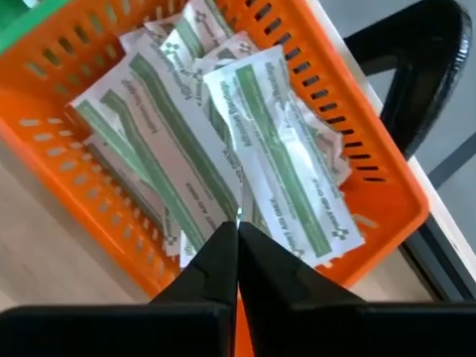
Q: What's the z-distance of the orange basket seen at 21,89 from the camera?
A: The depth is 118 mm.
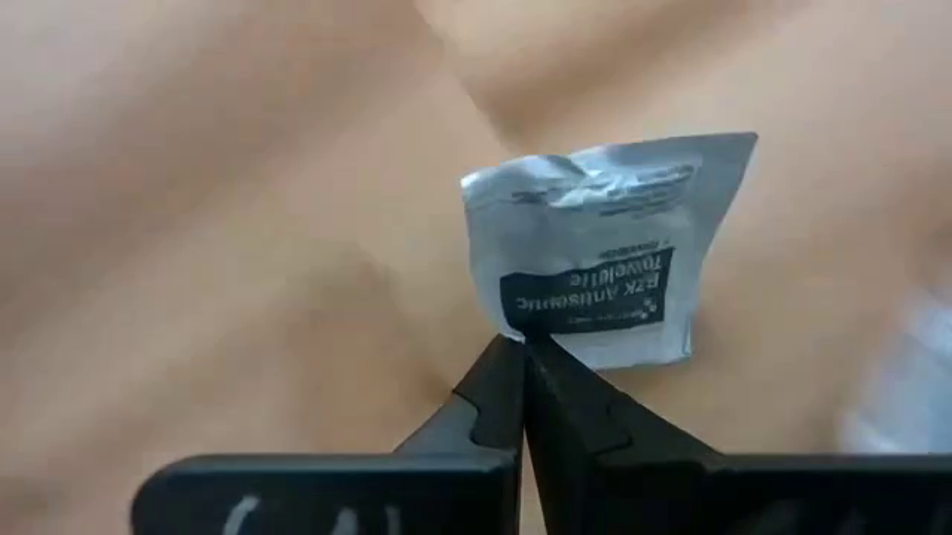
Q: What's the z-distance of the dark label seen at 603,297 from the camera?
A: The depth is 93 mm.
